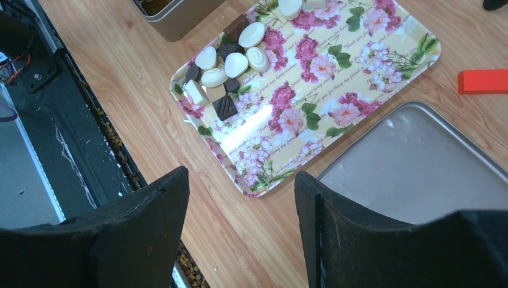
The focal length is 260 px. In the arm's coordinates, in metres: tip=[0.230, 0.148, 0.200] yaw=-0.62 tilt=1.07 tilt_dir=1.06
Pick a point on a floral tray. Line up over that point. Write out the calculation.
Floral tray: at (348, 53)
Going straight down, the gripper lands at: (273, 181)
Offset right in the picture ≈ 0.098 m
Offset up in the picture ≈ 0.162 m
Picture right, in the arm's axes = (cos(yaw), sin(yaw)) = (cos(-0.62), sin(-0.62)) = (0.814, -0.581)
Picture up, in the arm's axes = (-sin(yaw), cos(yaw)) = (0.581, 0.814)
Move = offset right * picture right + offset up * picture up = 0.098 * (0.814, -0.581) + 0.162 * (0.581, 0.814) = (0.174, 0.075) m
New position = tip + move = (0.230, 0.148) + (0.174, 0.075) = (0.404, 0.223) m
Length of the move = sqrt(0.174^2 + 0.075^2) = 0.189 m
Lined up already (within 0.02 m)? 0.189 >= 0.02, so no
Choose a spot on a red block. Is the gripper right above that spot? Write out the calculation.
Red block: at (478, 81)
Going straight down, the gripper lands at: (273, 181)
Offset right in the picture ≈ 0.232 m
Offset up in the picture ≈ 0.109 m
Picture right, in the arm's axes = (cos(yaw), sin(yaw)) = (cos(-0.62), sin(-0.62)) = (0.814, -0.581)
Picture up, in the arm's axes = (-sin(yaw), cos(yaw)) = (0.581, 0.814)
Move = offset right * picture right + offset up * picture up = 0.232 * (0.814, -0.581) + 0.109 * (0.581, 0.814) = (0.252, -0.046) m
New position = tip + move = (0.230, 0.148) + (0.252, -0.046) = (0.482, 0.102) m
Length of the move = sqrt(0.252^2 + (-0.046)^2) = 0.256 m
Lined up (within 0.02 m)? 0.256 >= 0.02, so no
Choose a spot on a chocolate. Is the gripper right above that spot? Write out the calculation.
Chocolate: at (224, 107)
Going straight down, the gripper lands at: (273, 181)
Offset right in the picture ≈ -0.063 m
Offset up in the picture ≈ 0.097 m
Picture right, in the arm's axes = (cos(yaw), sin(yaw)) = (cos(-0.62), sin(-0.62)) = (0.814, -0.581)
Picture up, in the arm's axes = (-sin(yaw), cos(yaw)) = (0.581, 0.814)
Move = offset right * picture right + offset up * picture up = -0.063 * (0.814, -0.581) + 0.097 * (0.581, 0.814) = (0.005, 0.116) m
New position = tip + move = (0.230, 0.148) + (0.005, 0.116) = (0.235, 0.264) m
Length of the move = sqrt(0.005^2 + 0.116^2) = 0.116 m
Lined up (within 0.02 m)? 0.116 >= 0.02, so no
